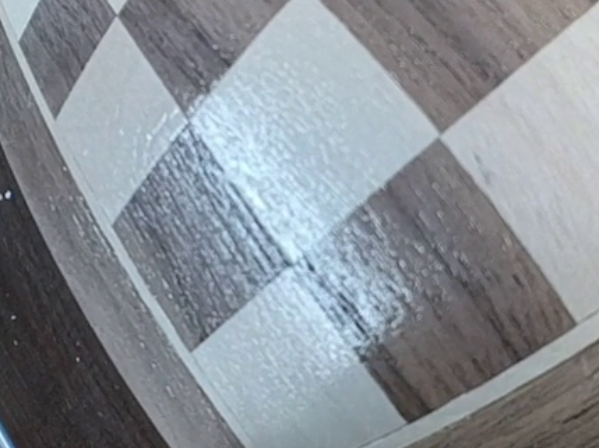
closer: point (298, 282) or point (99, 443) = point (298, 282)
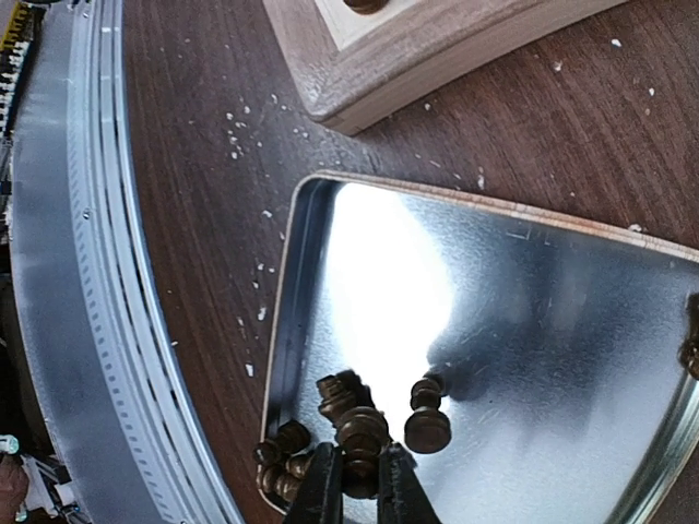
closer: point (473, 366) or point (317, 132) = point (473, 366)
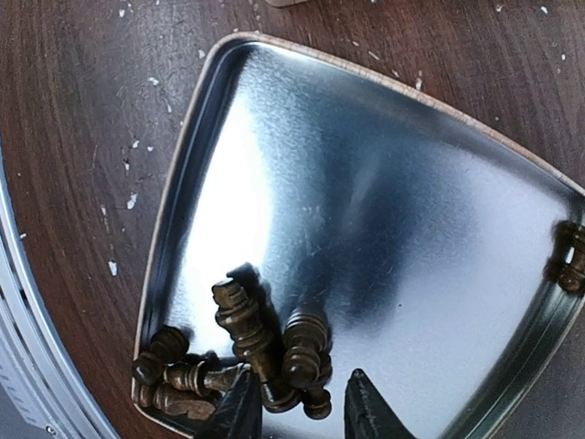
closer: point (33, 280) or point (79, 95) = point (79, 95)
